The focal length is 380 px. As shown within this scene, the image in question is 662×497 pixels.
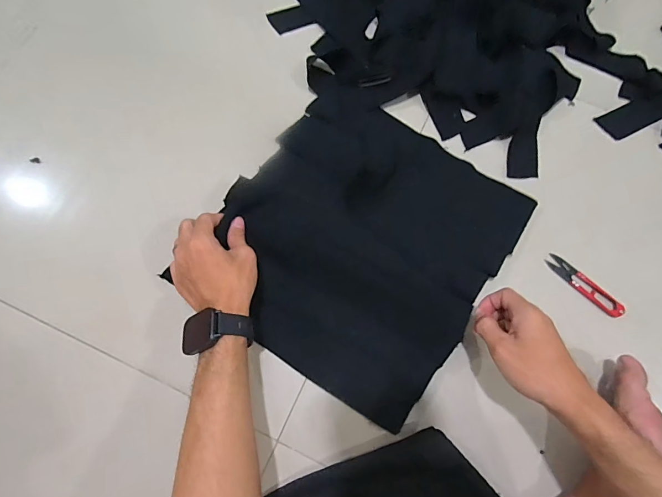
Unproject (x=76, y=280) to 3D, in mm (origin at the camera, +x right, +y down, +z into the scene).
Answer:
(-317, 41, 484)

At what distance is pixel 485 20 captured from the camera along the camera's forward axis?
1.747 feet

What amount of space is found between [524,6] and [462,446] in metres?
0.604

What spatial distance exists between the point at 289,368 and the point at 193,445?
5.80 inches

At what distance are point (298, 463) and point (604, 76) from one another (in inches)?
27.03

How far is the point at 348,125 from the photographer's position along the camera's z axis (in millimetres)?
532

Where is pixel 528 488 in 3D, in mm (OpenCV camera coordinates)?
(221, 268, 408)

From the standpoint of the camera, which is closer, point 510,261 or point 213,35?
point 510,261

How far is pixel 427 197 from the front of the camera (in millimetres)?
491

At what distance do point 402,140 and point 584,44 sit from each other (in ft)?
1.110

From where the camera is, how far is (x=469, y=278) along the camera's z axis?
0.462 metres

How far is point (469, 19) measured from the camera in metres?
0.538

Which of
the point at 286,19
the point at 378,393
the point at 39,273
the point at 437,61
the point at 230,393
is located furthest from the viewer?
the point at 286,19

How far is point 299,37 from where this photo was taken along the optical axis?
0.588 m

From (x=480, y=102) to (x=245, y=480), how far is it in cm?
54.2

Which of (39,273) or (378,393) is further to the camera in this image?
(39,273)

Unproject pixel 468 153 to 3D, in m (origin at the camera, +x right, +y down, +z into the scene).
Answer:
(0.196, -0.135, 0.525)

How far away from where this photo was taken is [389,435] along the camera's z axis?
16.62 inches

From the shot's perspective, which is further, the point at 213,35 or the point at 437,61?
the point at 213,35

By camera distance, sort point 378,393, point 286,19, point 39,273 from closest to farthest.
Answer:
1. point 378,393
2. point 39,273
3. point 286,19

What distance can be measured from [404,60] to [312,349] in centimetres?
43.5

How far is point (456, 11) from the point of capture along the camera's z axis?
0.542 metres

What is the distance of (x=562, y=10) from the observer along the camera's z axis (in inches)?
22.31
